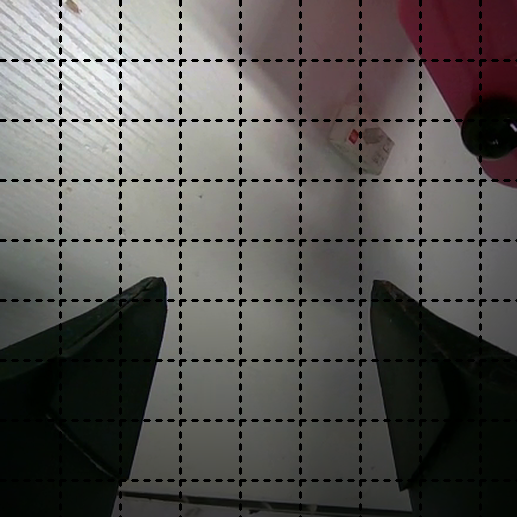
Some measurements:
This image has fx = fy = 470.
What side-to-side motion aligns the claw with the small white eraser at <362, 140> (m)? The lateral move that lines the hand up with the small white eraser at <362, 140> is 0.060m to the right.
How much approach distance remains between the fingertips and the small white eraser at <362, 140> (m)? The along-axis distance from the fingertips to the small white eraser at <362, 140> works out to 0.181m.
